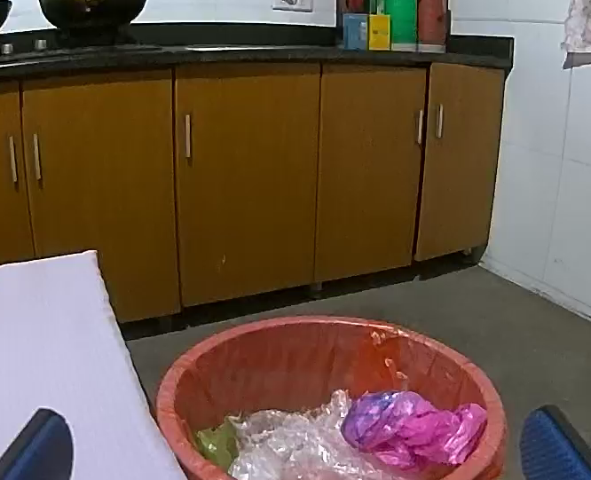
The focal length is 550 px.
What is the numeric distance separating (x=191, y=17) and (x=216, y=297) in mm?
999

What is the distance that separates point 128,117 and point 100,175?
0.16m

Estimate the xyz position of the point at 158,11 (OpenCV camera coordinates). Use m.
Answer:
(-0.473, -0.797, 1.733)

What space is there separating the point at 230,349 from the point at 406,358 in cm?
17.4

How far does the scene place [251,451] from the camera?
41.8 cm

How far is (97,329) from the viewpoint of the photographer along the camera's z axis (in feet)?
1.59

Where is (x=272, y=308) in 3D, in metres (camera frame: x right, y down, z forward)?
(-0.069, 0.208, 1.654)

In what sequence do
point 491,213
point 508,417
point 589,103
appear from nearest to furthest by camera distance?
point 508,417
point 589,103
point 491,213

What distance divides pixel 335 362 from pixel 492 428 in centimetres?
20.8

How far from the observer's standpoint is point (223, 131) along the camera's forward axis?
1.39 meters

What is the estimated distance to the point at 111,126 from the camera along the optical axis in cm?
125.6

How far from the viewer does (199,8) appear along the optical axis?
1794 mm

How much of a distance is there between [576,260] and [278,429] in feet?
4.90

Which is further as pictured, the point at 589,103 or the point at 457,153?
the point at 457,153

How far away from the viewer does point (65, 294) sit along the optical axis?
0.56m

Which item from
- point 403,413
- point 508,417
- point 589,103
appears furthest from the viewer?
point 589,103

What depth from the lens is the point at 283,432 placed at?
0.45 meters

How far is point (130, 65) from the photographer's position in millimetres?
1228

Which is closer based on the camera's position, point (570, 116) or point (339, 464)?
point (339, 464)

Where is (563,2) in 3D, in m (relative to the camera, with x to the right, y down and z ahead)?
(0.868, -0.784, 1.500)

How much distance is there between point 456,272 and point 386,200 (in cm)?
46.6

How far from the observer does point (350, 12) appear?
1940 mm
